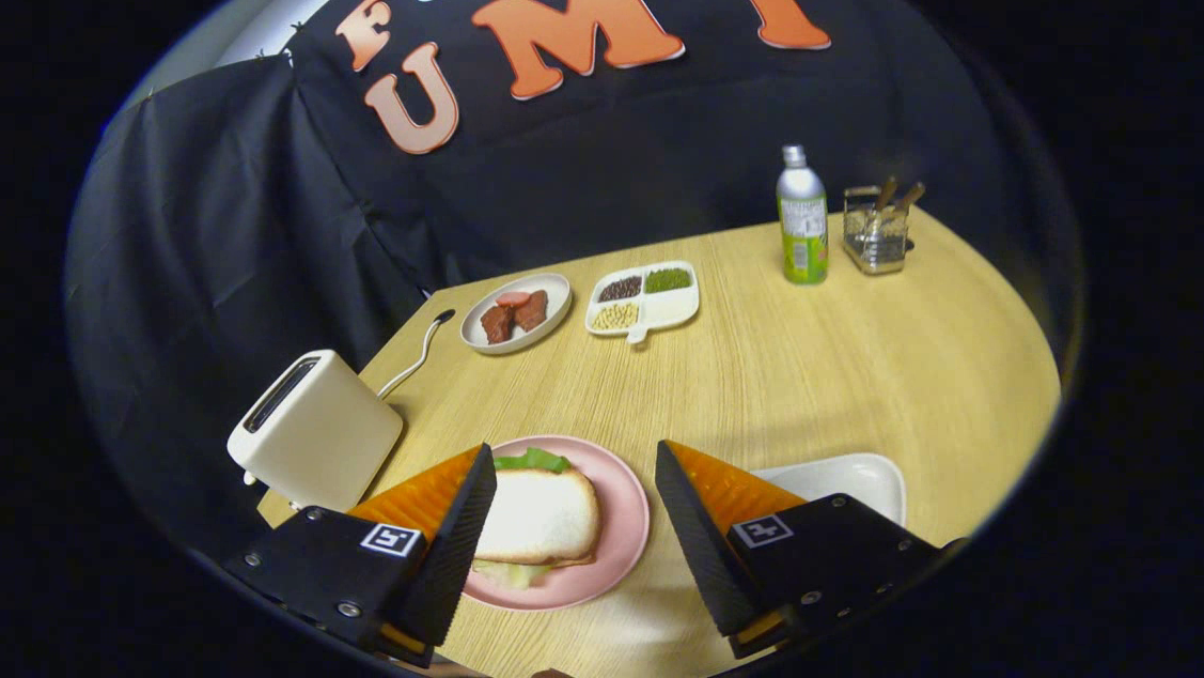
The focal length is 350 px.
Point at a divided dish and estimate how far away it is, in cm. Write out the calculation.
Position in the image: (643, 297)
Edges: (585, 315), (699, 294)
Size in the image = sqrt((699 - 585)^2 + (315 - 294)^2) = 116 px
Actual size: about 16.4 cm
Distance from the camera = focal length * actual size / size in the image = 350 * 16.4 / 116 = 49.5 cm
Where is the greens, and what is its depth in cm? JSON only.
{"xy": [532, 460], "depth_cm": 28.5}
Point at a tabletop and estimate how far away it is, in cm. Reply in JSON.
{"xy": [818, 380], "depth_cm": 27.1}
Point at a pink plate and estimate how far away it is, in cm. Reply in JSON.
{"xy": [626, 518], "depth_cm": 21.9}
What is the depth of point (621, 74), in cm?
51.1
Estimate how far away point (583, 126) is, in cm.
61.8
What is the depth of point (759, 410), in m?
0.277
